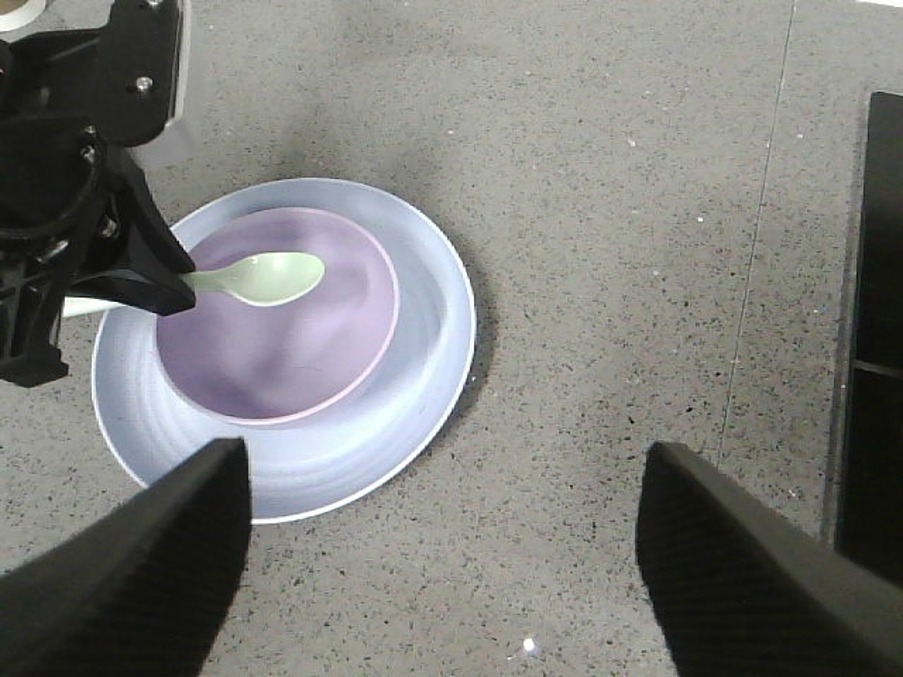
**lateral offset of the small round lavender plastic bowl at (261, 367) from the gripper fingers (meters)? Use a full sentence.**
The lateral move that lines the hand up with the small round lavender plastic bowl at (261, 367) is 0.107 meters to the left.

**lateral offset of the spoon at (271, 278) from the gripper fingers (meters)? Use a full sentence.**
The lateral move that lines the hand up with the spoon at (271, 278) is 0.098 meters to the left.

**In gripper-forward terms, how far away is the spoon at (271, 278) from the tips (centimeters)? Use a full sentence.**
In the pointing direction, the distance still to close between the jaws and the spoon at (271, 278) is 27.6 centimeters.

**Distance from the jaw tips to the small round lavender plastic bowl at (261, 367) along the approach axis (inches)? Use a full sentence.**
The forward distance from the fingertips along the gripper's axis to the small round lavender plastic bowl at (261, 367) is 10.6 inches.

